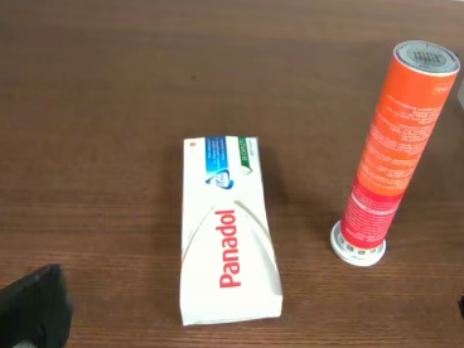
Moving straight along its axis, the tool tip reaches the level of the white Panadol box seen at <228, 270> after 8.8 centimetres.
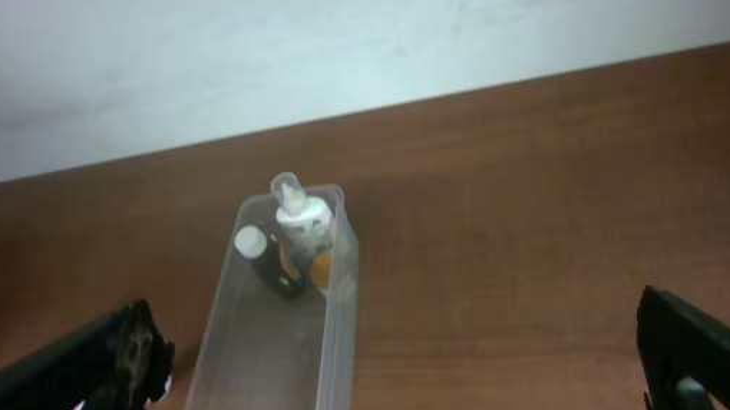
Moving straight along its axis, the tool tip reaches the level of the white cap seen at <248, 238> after 34.8 centimetres.
